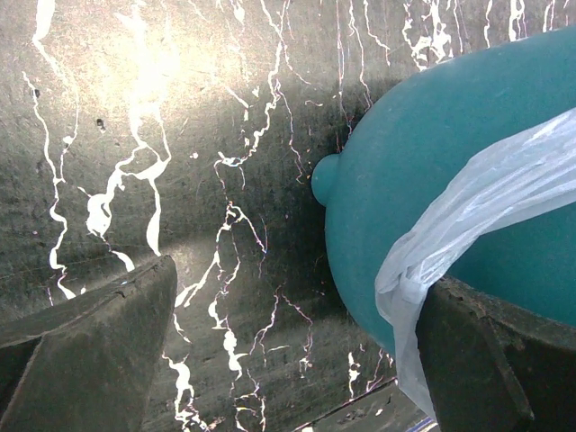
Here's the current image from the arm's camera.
What's the front-to-back distance from point column 13, row 85 to point column 306, row 233, relative to the camera? In centimetres, please. Answer in a sentence. -> From the camera, point column 306, row 233 is more distant than point column 13, row 85 by 9.1 centimetres.
Which is the closer of the two, point column 131, row 402 or point column 457, row 53? Answer in a sentence. -> Of point column 131, row 402 and point column 457, row 53, the camera is closer to point column 131, row 402.
Check whether the distance from the camera to point column 524, row 211 is below 7.2 centimetres. (yes/no) -> No.
Point column 146, row 343 and point column 108, row 267: which one is nearer to the camera? Answer in a sentence. -> Comparing how far point column 146, row 343 and point column 108, row 267 are from the camera, the nearer is point column 146, row 343.
Can you estimate how far point column 131, row 402 is from point column 13, row 85? In centimetres, please. Answer in a sentence. -> Measured in 3D, the distance from point column 13, row 85 to point column 131, row 402 is 14.6 centimetres.
